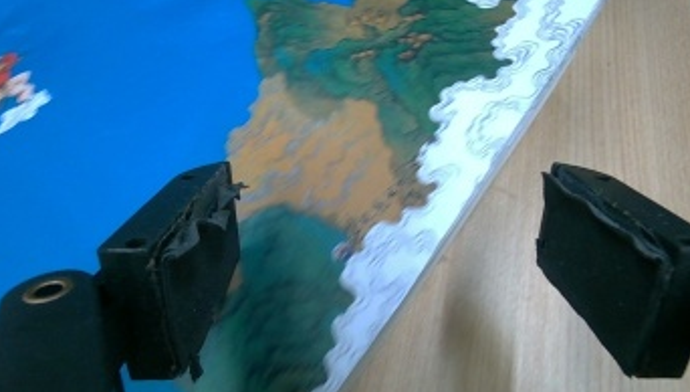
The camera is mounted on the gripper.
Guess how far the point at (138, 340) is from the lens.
~69 mm
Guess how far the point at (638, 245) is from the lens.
~67 mm
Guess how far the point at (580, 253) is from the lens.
~81 mm
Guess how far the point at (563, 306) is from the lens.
~124 mm
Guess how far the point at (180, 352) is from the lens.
~71 mm
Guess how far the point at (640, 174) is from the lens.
~144 mm
